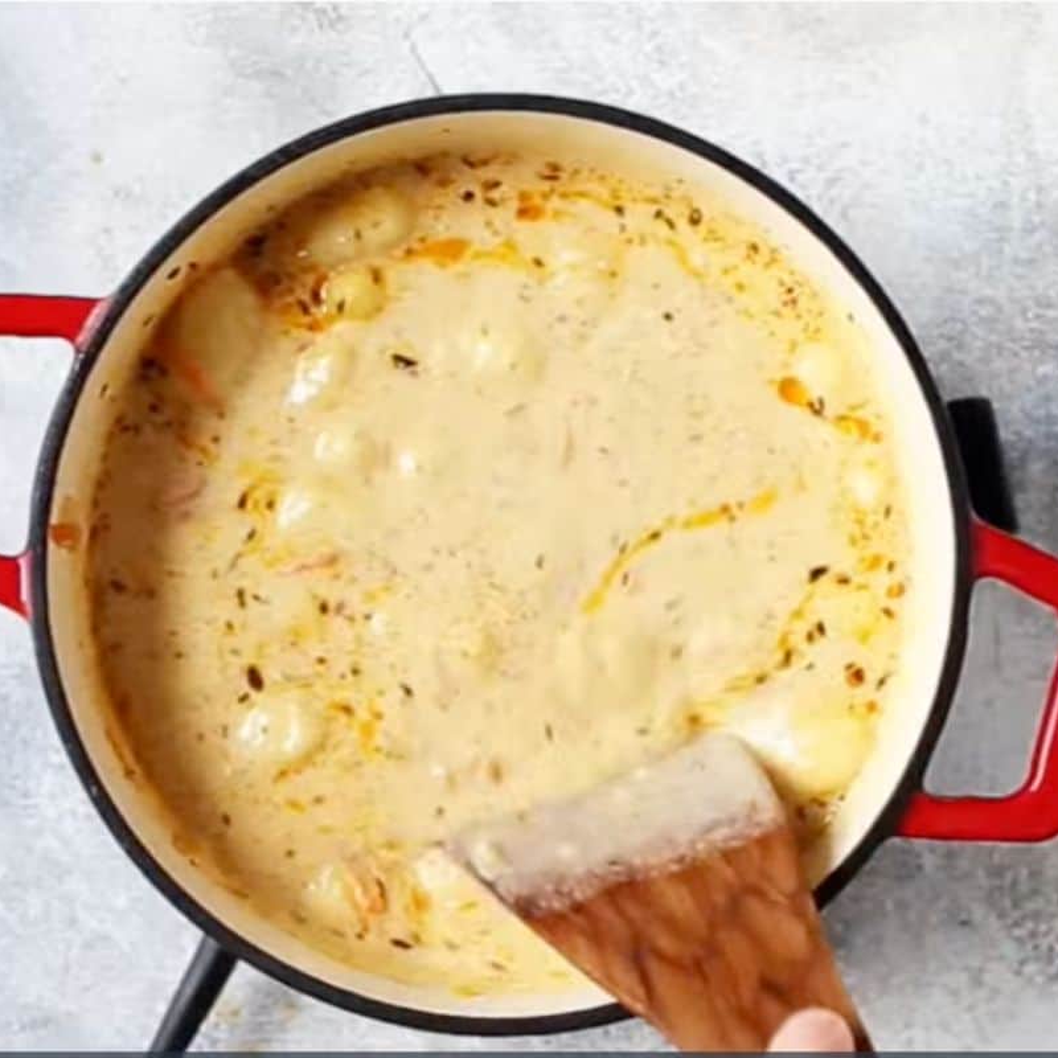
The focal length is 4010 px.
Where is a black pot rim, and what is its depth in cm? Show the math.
Location: (162, 257)
Edges: (61, 733), (898, 320)
Size in pixels = sqrt((898 - 61)**2 + (733 - 320)**2) = 933 px
Physical size ~ 27.1 cm
Distance from the camera = focal length * physical size / size in pixels = 4010 * 27.1 / 933 = 116.5 cm
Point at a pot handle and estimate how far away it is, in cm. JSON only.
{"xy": [1057, 710], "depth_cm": 117.4}
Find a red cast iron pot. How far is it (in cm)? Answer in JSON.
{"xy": [404, 134], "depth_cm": 118.6}
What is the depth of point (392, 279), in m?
1.203
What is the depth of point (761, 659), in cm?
121.1
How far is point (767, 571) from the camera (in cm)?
120.9
